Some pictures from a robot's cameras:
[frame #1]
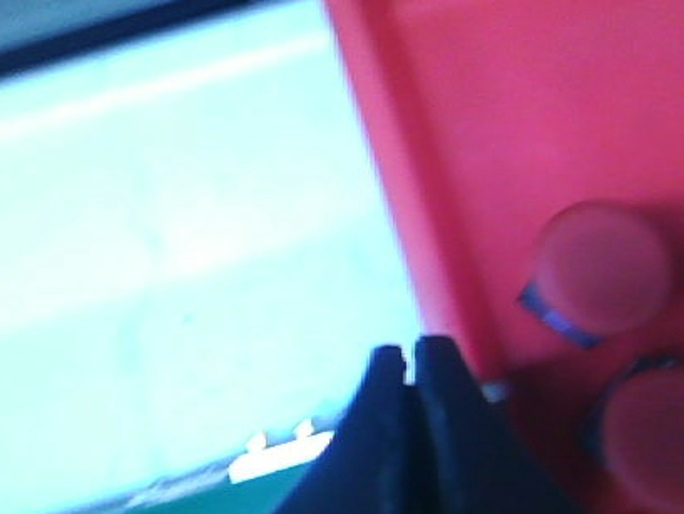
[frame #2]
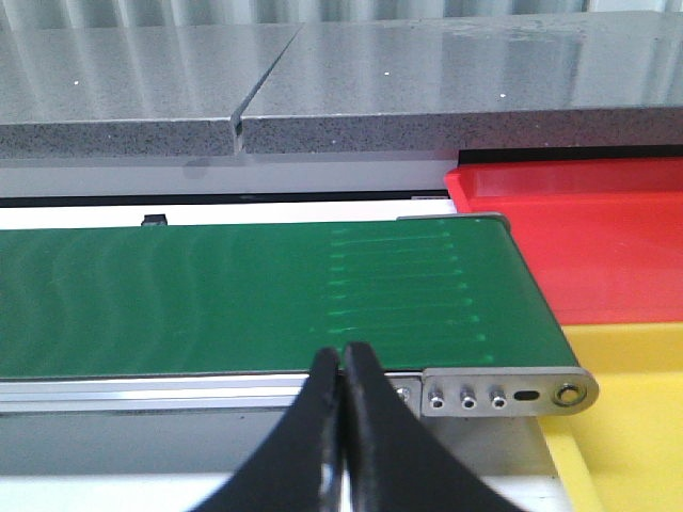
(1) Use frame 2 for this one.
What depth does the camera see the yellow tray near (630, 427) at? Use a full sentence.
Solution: From where the picture was taken, the yellow tray near (630, 427) is about 299 mm away.
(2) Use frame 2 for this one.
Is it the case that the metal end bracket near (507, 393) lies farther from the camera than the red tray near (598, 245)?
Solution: No.
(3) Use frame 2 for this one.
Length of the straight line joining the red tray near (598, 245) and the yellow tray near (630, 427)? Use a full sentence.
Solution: The distance of the red tray near (598, 245) from the yellow tray near (630, 427) is about 205 mm.
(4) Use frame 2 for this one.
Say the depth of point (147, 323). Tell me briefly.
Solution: The distance from the camera to point (147, 323) is 287 mm.
